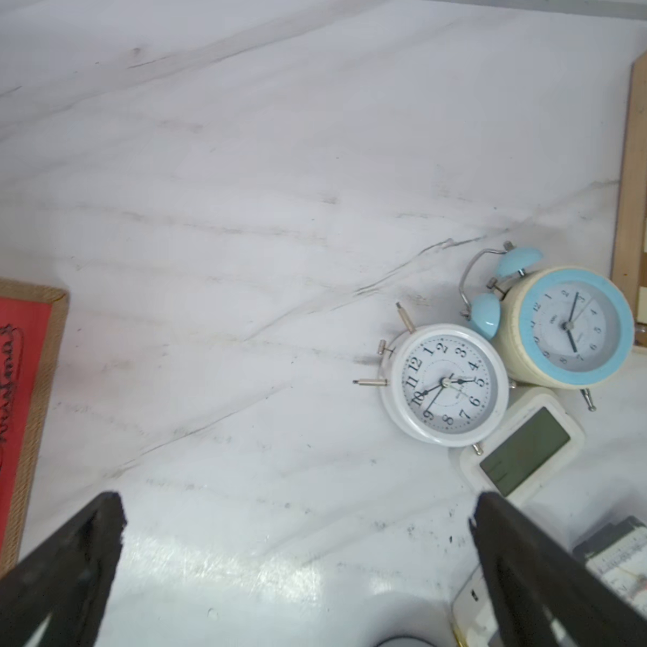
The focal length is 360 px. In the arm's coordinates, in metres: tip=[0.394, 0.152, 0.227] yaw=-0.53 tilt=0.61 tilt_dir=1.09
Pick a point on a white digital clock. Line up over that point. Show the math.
White digital clock: pixel (524, 451)
Where the gripper would land: (307, 415)
Gap right in the picture ≈ 0.163 m
Gap up in the picture ≈ -0.019 m
Picture right, in the arm's axes = (cos(yaw), sin(yaw)) = (cos(-0.53), sin(-0.53)) = (0.863, -0.506)
Picture up, in the arm's axes = (-sin(yaw), cos(yaw)) = (0.506, 0.863)
Move = gap right * picture right + gap up * picture up = 0.163 * (0.863, -0.506) + (-0.019) * (0.506, 0.863) = (0.131, -0.099) m
Goal = tip + move = (0.394, 0.152) + (0.131, -0.099) = (0.525, 0.053) m
Length of the move = sqrt(0.131^2 + (-0.099)^2) = 0.164 m
Lined up before the move (within 0.02 m)? 0.164 >= 0.02, so no
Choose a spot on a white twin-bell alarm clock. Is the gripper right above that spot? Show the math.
White twin-bell alarm clock: pixel (445, 384)
Where the gripper would land: (307, 415)
Gap right in the picture ≈ 0.102 m
Gap up in the picture ≈ 0.026 m
Picture right, in the arm's axes = (cos(yaw), sin(yaw)) = (cos(-0.53), sin(-0.53)) = (0.863, -0.506)
Picture up, in the arm's axes = (-sin(yaw), cos(yaw)) = (0.506, 0.863)
Move = gap right * picture right + gap up * picture up = 0.102 * (0.863, -0.506) + 0.026 * (0.506, 0.863) = (0.101, -0.029) m
Goal = tip + move = (0.394, 0.152) + (0.101, -0.029) = (0.495, 0.123) m
Length of the move = sqrt(0.101^2 + (-0.029)^2) = 0.105 m
Lined up (within 0.02 m)? 0.105 >= 0.02, so no
